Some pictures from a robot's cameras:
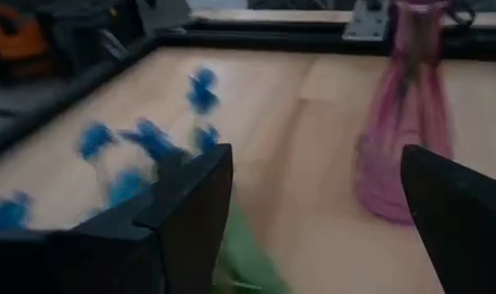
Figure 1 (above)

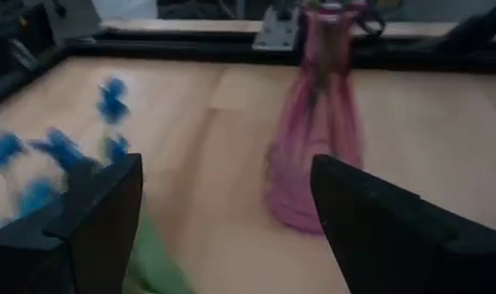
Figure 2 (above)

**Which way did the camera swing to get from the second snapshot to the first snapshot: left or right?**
Left.

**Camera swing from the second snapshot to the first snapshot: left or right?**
Left.

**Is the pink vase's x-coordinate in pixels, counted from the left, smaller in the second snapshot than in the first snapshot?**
Yes.

